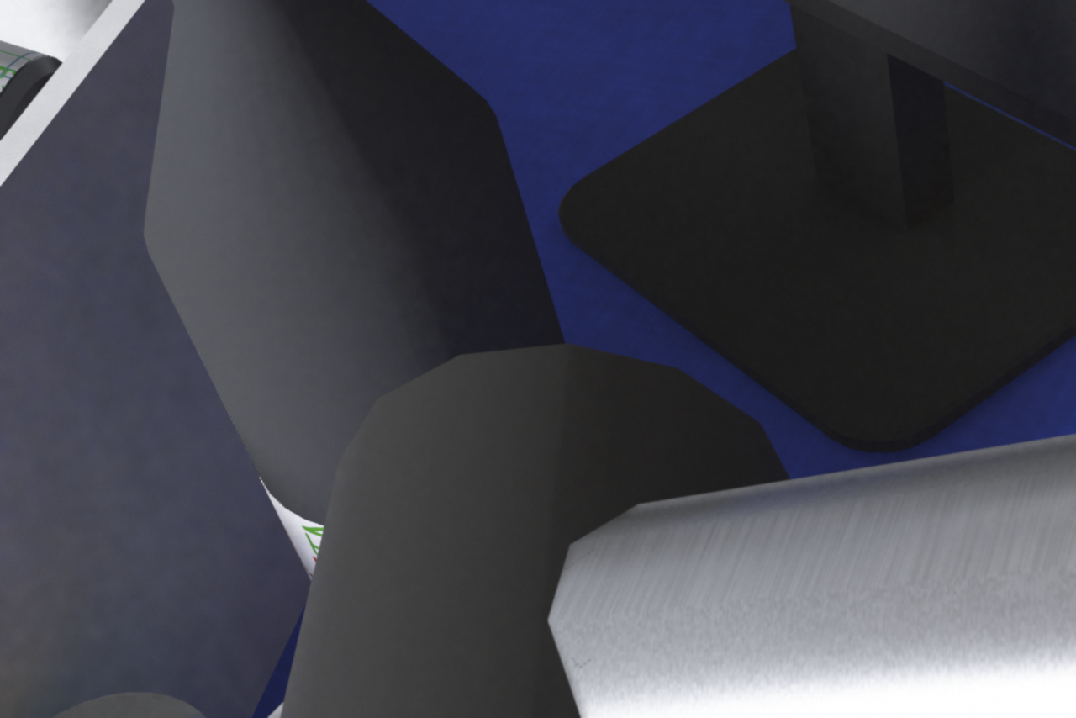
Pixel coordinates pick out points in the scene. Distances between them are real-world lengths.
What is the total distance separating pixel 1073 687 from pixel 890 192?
504 millimetres

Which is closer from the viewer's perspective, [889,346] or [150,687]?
[150,687]

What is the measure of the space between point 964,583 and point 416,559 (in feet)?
0.307

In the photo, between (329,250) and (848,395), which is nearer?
(329,250)

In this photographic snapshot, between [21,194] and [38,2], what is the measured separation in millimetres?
239

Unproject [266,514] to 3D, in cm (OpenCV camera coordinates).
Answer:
(-9.4, 5.4, 60.4)

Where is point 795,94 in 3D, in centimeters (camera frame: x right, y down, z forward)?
(11.4, -11.7, 77.3)

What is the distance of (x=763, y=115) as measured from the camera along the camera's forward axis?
76.7 cm

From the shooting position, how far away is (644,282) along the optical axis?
27.74 inches

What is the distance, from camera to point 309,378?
39.7 cm

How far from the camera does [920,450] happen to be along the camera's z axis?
61.8 cm

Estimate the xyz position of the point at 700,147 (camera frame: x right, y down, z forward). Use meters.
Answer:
(0.071, -0.092, 0.761)

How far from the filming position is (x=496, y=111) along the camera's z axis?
837mm

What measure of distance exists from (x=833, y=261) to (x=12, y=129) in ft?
1.087

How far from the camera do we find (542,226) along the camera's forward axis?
763 millimetres

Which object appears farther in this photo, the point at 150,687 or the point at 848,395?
the point at 848,395

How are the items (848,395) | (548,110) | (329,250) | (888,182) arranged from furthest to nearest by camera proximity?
(548,110), (888,182), (848,395), (329,250)

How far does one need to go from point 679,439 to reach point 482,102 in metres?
0.148

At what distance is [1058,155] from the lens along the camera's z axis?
701mm

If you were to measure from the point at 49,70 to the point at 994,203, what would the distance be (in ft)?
1.191

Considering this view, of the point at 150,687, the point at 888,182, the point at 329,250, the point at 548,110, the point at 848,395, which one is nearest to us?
the point at 329,250

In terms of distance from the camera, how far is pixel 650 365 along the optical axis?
0.301 metres

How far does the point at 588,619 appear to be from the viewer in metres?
0.252
